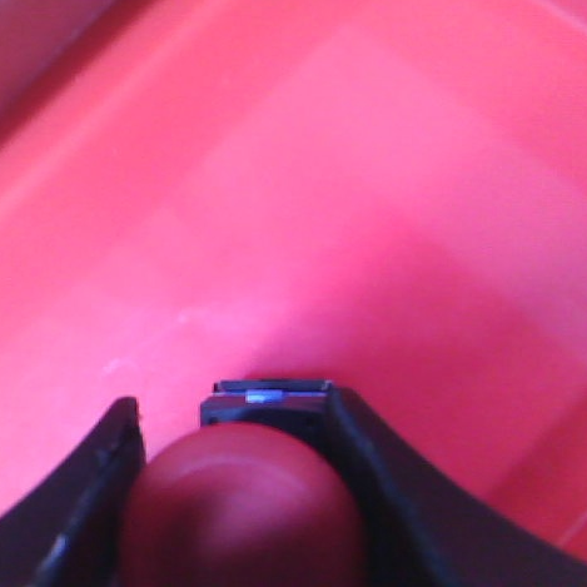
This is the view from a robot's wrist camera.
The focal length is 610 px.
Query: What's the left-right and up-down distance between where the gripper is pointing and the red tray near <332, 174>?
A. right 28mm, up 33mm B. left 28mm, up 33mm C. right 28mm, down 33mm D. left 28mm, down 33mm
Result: A
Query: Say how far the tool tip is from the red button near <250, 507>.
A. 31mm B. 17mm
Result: A
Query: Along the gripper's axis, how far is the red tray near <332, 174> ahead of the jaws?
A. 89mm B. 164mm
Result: A
